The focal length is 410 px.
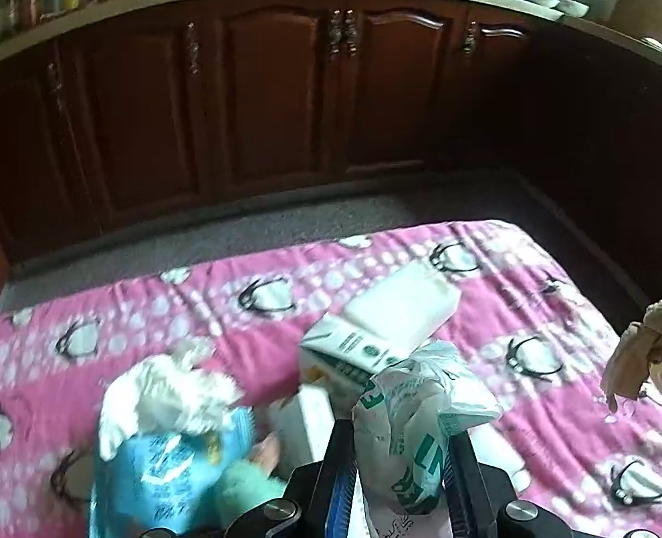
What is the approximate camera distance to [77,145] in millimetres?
1022

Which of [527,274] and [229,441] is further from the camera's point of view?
[527,274]

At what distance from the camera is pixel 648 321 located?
4.47 inches

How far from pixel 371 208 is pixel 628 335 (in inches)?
53.28

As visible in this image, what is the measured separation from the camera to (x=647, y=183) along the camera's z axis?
0.999 metres

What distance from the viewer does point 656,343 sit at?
109mm

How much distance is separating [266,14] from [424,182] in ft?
2.860

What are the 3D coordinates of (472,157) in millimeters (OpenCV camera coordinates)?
(539, -455, 1528)

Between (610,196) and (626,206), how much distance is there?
80mm

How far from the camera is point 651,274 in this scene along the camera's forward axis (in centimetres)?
103.5

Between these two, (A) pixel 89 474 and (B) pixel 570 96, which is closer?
(A) pixel 89 474

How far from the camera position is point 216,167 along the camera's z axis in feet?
4.101

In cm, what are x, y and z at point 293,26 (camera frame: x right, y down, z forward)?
(-13.0, -69.2, 102.9)

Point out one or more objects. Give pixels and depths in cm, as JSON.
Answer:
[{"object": "white-green plastic bag", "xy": [417, 426], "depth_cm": 9.4}]

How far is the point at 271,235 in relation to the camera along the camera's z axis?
1.329m

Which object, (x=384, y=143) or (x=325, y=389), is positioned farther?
(x=384, y=143)

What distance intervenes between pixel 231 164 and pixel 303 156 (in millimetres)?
236

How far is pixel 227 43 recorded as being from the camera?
1.007m
